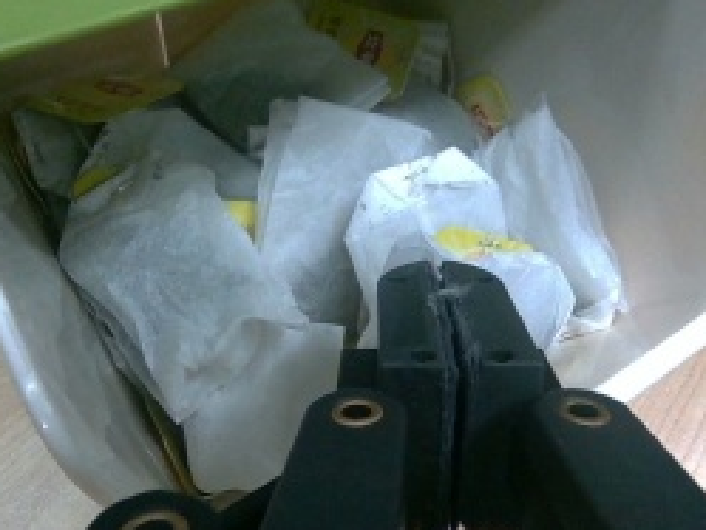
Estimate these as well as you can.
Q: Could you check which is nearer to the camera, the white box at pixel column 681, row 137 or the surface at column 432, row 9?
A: the white box at pixel column 681, row 137
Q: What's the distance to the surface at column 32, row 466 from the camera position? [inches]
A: 6.7 in
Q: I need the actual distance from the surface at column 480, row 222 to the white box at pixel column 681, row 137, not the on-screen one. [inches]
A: 1.9 in
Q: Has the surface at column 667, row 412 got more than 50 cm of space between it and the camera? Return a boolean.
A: false
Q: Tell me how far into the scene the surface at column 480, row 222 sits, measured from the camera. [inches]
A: 5.7 in
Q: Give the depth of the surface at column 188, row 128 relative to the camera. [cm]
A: 15.4 cm
